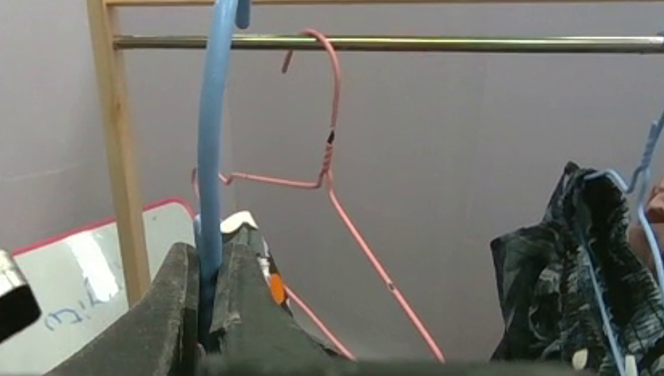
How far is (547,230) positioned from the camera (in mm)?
643

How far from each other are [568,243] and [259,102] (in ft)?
1.865

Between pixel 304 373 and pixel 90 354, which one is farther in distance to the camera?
pixel 90 354

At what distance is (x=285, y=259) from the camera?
43.91 inches

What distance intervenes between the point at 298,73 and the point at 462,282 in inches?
14.00

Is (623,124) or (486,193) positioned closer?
(623,124)

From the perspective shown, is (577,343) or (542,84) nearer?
(577,343)

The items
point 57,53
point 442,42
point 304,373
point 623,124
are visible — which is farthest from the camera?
point 57,53

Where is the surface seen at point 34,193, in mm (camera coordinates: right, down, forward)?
(-387, 7, 867)

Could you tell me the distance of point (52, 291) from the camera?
0.822m

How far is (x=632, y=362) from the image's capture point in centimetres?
50.8

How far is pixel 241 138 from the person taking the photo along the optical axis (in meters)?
1.091

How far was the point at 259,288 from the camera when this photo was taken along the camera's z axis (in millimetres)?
112

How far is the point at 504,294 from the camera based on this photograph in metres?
0.672

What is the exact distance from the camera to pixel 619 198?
56.8 cm

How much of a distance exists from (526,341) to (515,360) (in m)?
0.037

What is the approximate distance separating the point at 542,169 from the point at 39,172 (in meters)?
0.612

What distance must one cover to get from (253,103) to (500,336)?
477 mm

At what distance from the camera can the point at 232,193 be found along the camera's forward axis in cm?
115.0

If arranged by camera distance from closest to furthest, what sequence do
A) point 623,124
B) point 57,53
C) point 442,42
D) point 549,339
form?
1. point 442,42
2. point 549,339
3. point 623,124
4. point 57,53

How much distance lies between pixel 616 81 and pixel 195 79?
571mm

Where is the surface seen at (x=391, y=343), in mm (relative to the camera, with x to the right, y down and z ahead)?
(82, 224, 1026)

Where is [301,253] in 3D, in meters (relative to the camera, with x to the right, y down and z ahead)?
(-0.050, 0.101, 1.087)
